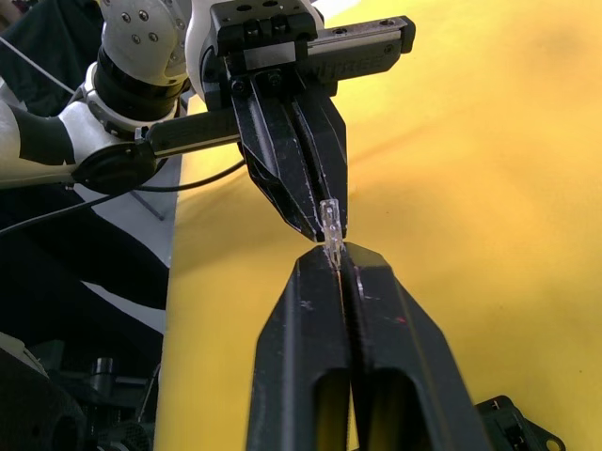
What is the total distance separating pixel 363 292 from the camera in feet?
0.225

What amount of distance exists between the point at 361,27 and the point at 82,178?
262 mm

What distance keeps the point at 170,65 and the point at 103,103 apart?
73 mm

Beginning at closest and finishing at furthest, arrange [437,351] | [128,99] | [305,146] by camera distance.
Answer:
[437,351], [305,146], [128,99]

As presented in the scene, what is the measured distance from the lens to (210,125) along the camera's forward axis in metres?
0.161

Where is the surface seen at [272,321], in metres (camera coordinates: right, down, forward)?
(-0.005, 0.017, 0.066)

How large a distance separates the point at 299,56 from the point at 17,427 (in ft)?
0.932

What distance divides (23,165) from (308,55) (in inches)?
9.79

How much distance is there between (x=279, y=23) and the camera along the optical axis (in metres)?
0.137

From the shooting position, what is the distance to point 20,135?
26.8 cm

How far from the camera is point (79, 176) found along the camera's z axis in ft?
0.989

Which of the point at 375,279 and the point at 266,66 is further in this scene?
the point at 266,66

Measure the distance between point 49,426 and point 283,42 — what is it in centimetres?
29.6

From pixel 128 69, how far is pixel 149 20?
0.138 ft

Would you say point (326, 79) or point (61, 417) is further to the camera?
point (61, 417)

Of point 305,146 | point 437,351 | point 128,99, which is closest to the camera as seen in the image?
point 437,351

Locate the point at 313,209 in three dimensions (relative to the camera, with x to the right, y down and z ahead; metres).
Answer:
(0.004, -0.004, 0.106)

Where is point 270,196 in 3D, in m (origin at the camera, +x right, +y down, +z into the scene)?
(-0.010, -0.009, 0.124)

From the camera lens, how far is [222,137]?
162mm

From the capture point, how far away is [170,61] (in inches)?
8.99

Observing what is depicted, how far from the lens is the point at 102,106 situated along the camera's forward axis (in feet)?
0.885

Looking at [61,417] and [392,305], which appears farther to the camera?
[61,417]

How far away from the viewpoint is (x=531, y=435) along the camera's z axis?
15.2cm
